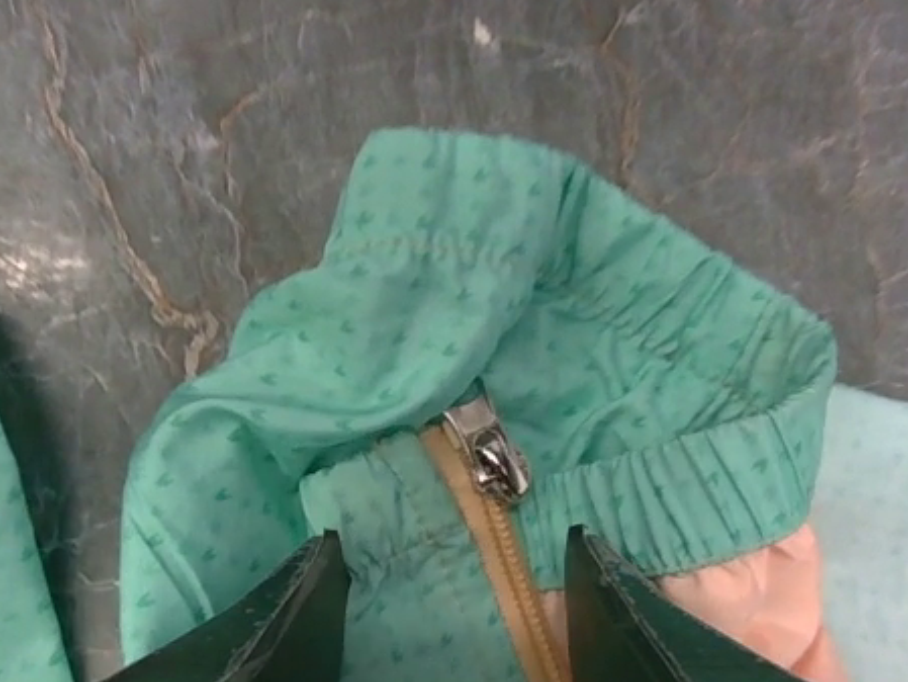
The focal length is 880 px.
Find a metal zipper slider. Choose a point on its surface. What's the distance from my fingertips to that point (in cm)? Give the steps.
Where the fingertips would meet: at (453, 553), depth ≈ 15.0 cm
Metal zipper slider: at (482, 442), depth ≈ 15.2 cm
Forward = object depth − fingertip depth = 15.2 − 15.0 = 0.2 cm
Right of the fingertips ≈ 0.5 cm
Down from the fingertips ≈ -1.9 cm
Total distance = √(forward² + right² + down²) = √(0.2² + 0.5² + (-1.9)²) = 2.0 cm
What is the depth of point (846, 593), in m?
0.179
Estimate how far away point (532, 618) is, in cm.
15.0
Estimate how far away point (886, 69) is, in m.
0.193
